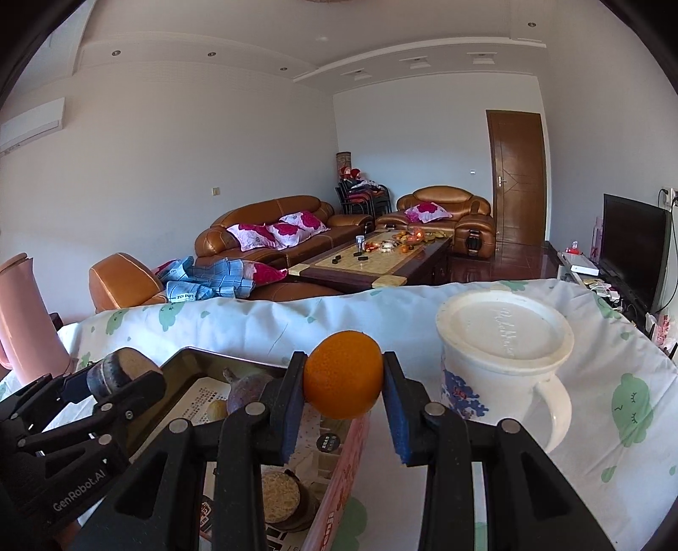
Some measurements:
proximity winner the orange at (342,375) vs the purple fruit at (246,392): the orange
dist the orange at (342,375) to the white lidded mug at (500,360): 8cm
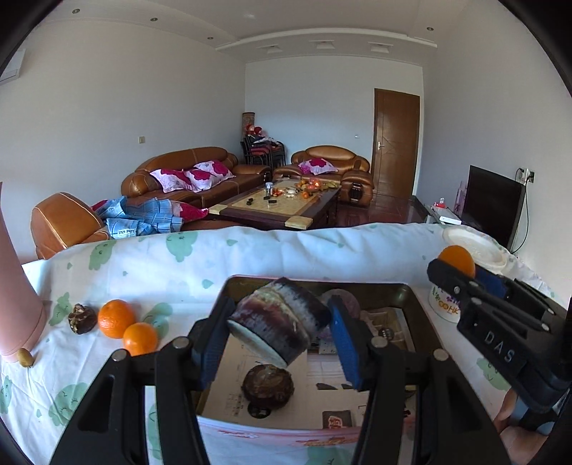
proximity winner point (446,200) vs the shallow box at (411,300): the shallow box at (411,300)
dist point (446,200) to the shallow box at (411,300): 299cm
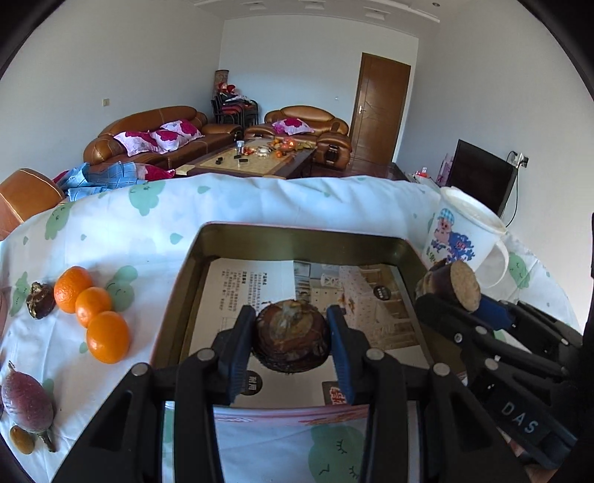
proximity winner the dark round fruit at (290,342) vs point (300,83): the dark round fruit at (290,342)
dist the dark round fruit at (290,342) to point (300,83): 431cm
